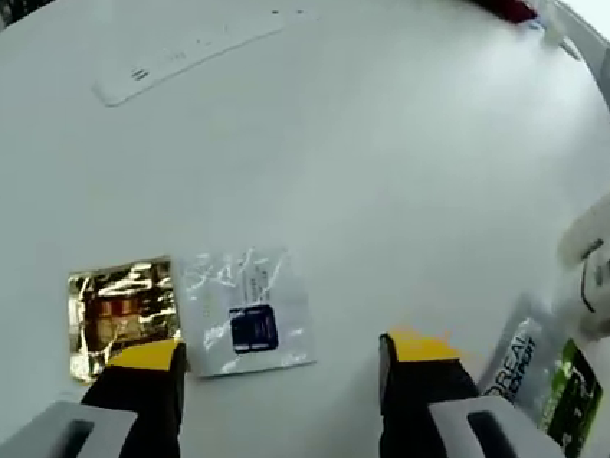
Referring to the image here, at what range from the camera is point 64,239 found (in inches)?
5.73

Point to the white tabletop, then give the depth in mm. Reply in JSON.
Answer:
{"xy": [376, 141], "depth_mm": 216}

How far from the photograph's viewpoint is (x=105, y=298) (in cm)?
13.5

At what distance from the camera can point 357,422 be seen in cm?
12.6

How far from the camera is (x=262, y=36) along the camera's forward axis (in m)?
0.28

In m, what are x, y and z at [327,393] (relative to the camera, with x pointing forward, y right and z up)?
(0.132, 0.013, -0.079)

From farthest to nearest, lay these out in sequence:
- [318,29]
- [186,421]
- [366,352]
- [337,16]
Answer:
[337,16] > [318,29] > [366,352] > [186,421]

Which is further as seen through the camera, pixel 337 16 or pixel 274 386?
pixel 337 16

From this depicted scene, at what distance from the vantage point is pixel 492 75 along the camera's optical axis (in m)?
0.32

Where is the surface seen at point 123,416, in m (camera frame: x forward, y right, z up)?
(0.055, -0.043, -0.049)

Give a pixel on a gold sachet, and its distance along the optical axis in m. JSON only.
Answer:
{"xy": [121, 313], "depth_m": 0.133}

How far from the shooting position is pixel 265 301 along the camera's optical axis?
150 mm

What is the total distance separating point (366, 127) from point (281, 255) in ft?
0.41

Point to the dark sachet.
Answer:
[548,379]

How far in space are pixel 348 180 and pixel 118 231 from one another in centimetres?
14.7

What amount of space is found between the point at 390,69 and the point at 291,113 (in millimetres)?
136

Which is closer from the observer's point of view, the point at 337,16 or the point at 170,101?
the point at 170,101

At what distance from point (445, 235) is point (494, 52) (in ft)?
1.38

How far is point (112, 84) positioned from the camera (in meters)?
0.22

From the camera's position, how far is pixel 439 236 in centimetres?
18.3
